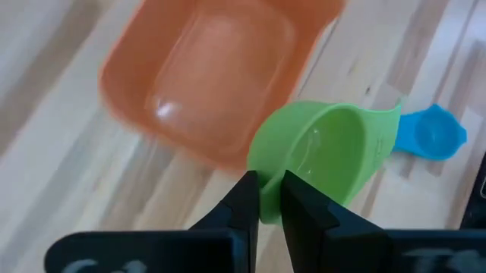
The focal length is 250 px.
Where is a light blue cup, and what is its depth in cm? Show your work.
Location: (433, 135)
Endpoints: (426, 158), (439, 106)
Apparent size = sqrt((439 - 426)^2 + (158 - 106)^2) = 54 px
True size ≈ 6.4 cm
Depth = focal length * true size / apparent size = 250 * 6.4 / 54 = 29.6 cm
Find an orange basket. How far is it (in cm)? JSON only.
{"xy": [205, 65], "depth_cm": 25.8}
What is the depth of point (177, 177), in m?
0.245
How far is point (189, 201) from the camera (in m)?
0.246
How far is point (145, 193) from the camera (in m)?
0.236
